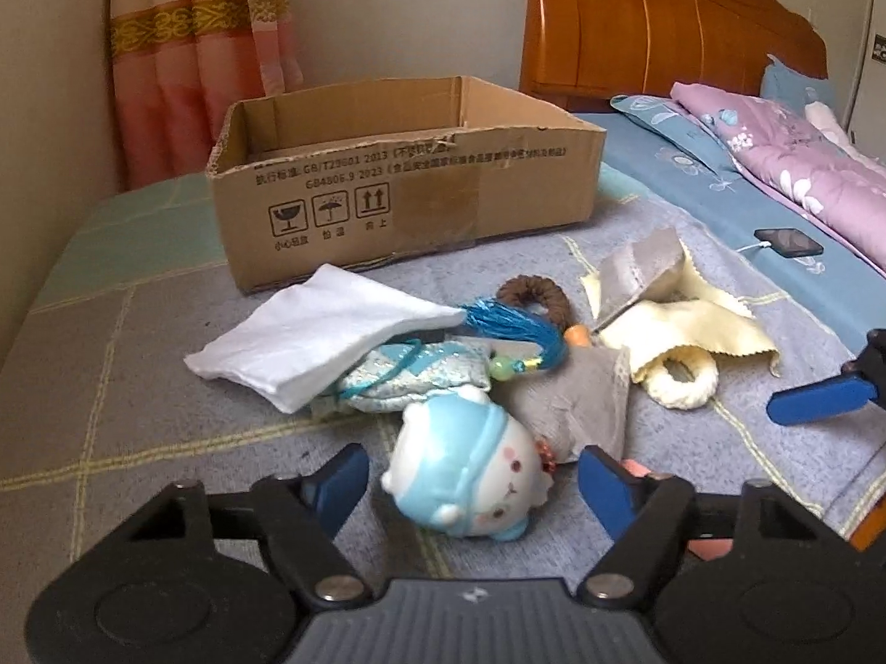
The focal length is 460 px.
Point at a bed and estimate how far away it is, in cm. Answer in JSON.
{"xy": [850, 220], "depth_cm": 63.2}
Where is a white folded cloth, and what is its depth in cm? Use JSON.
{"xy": [320, 337], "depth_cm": 17.6}
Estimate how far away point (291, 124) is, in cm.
39.9
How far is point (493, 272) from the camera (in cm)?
27.8
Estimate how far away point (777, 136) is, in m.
0.858
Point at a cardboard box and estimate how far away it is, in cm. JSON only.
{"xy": [406, 177], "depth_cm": 24.5}
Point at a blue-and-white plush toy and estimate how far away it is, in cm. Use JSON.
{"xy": [468, 479], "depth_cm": 12.7}
